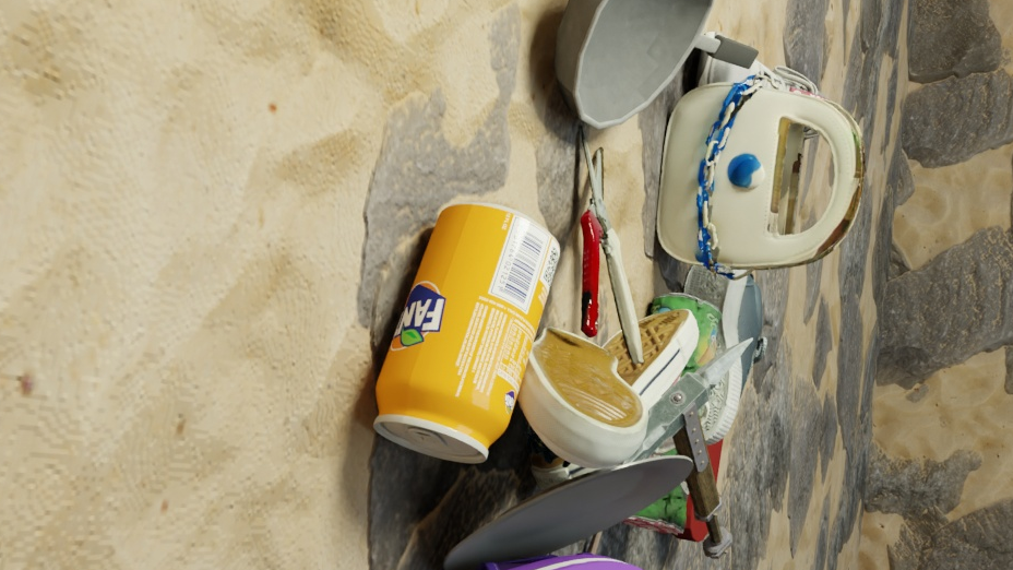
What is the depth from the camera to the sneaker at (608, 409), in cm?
84.4
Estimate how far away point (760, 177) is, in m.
0.925
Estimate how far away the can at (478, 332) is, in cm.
59.6
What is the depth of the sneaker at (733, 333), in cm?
106.7
